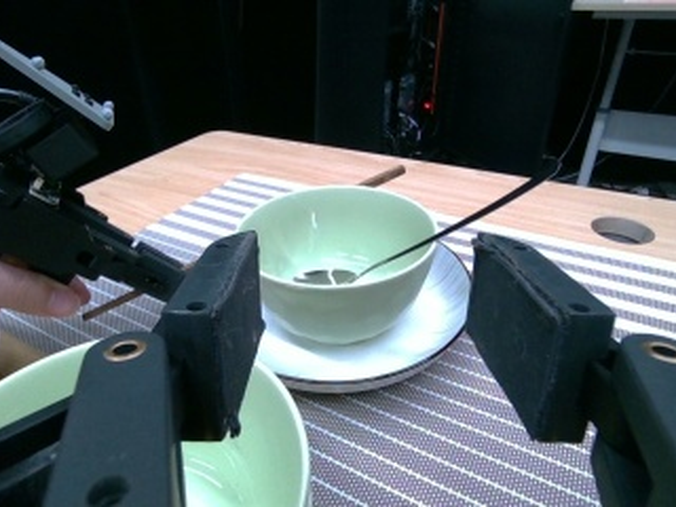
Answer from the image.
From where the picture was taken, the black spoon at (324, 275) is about 0.314 meters away.
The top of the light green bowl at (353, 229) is 0.072 meters above the table.
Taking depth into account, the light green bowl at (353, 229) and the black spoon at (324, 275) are 0.040 meters apart.
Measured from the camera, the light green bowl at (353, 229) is 0.324 meters away.
